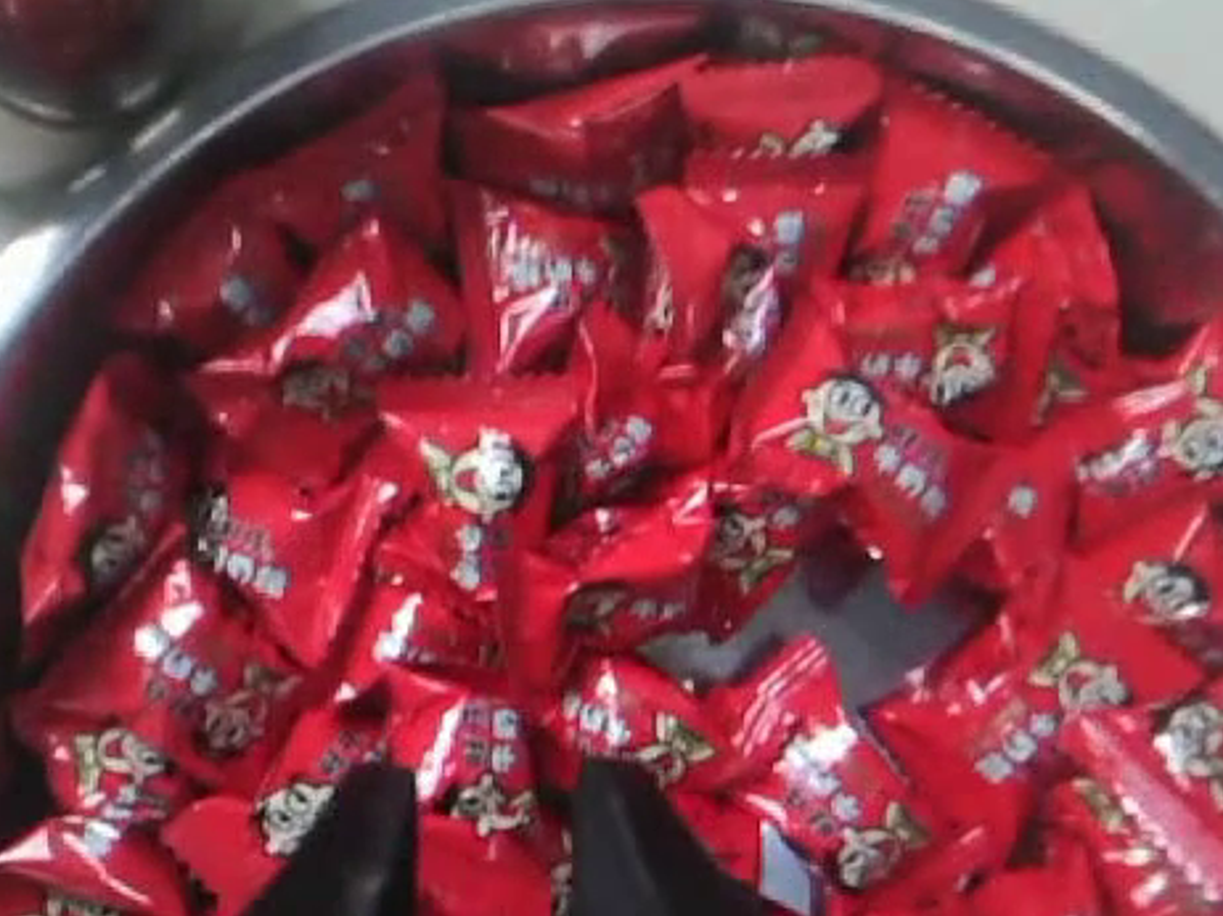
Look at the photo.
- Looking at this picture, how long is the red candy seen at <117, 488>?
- 0.038 m
